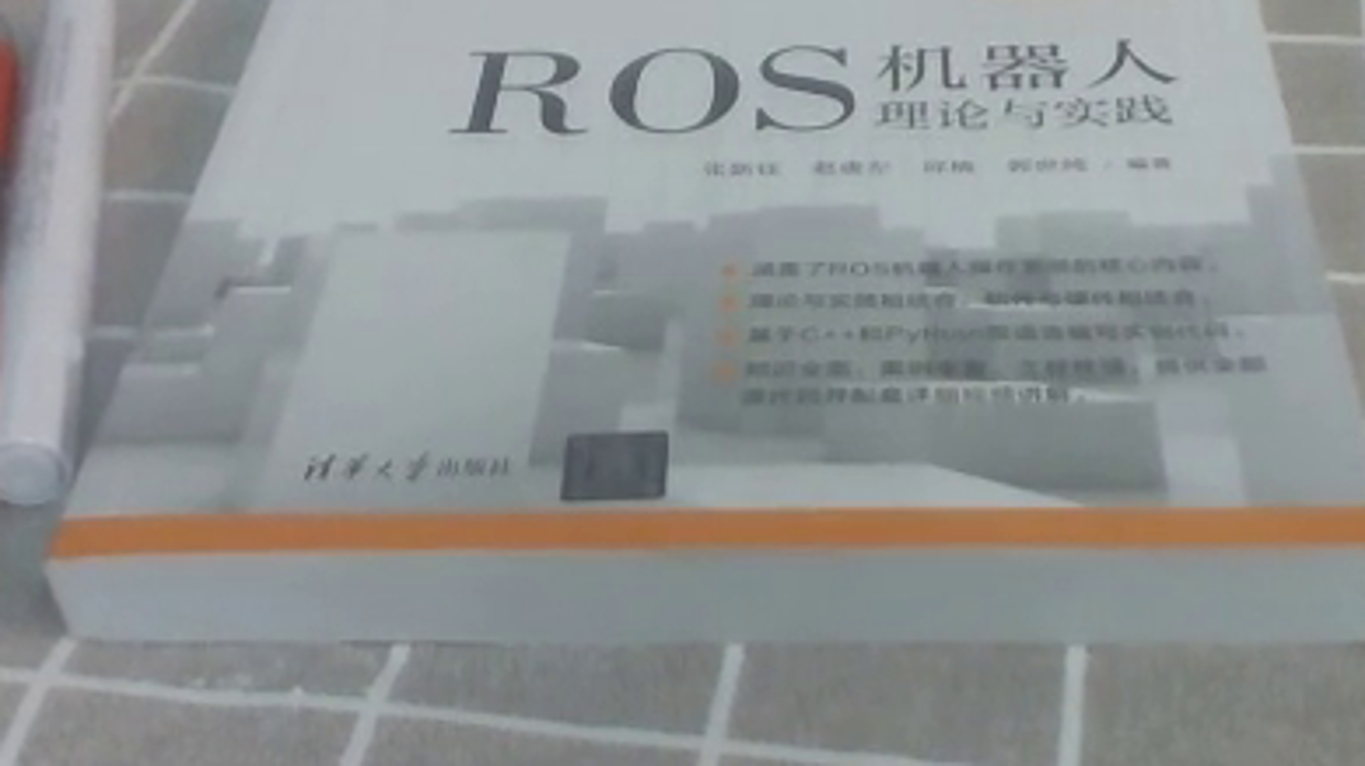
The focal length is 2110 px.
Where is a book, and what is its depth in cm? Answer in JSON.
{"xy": [705, 173], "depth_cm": 35.9}
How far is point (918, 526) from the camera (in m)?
0.293
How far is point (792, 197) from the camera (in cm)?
35.2
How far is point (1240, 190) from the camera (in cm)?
34.7
